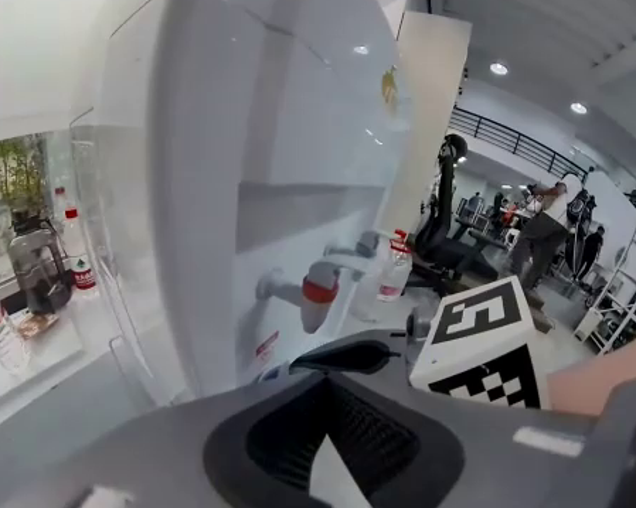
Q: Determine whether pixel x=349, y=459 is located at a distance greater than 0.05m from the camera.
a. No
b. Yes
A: b
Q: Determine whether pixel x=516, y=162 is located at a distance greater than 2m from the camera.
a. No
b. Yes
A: b
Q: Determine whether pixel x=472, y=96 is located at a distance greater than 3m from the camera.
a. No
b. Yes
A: b
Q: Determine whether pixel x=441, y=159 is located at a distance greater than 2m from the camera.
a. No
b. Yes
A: a
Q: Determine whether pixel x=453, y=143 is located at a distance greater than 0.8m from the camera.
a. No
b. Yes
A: b
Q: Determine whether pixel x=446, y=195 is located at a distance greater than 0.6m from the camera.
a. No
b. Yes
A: b
